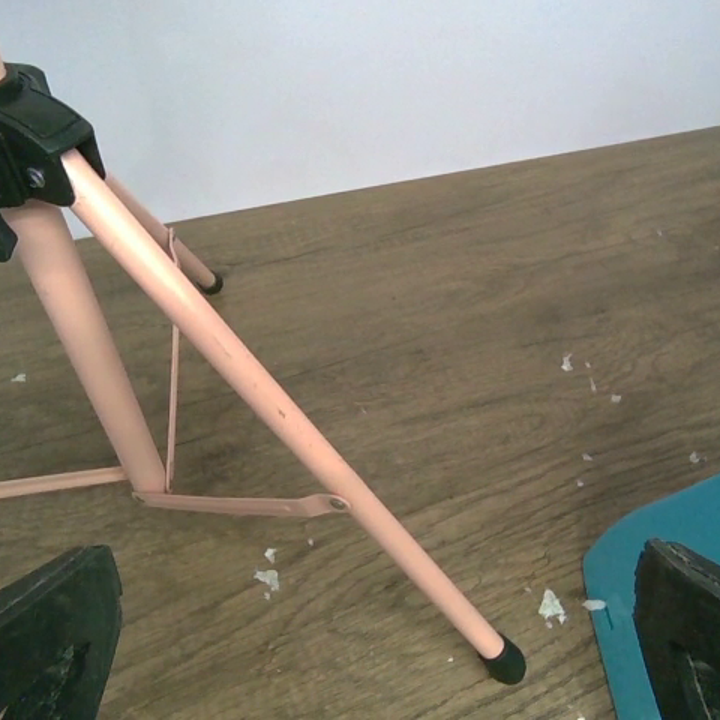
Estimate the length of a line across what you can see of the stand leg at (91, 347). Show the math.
True size ~ 1.8 cm
Edges: (69, 356), (112, 339)
Size in the image = sqrt((112 - 69)**2 + (356 - 339)**2) = 46 px
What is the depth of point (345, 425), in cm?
41.7
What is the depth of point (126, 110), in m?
0.487
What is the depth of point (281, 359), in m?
0.457
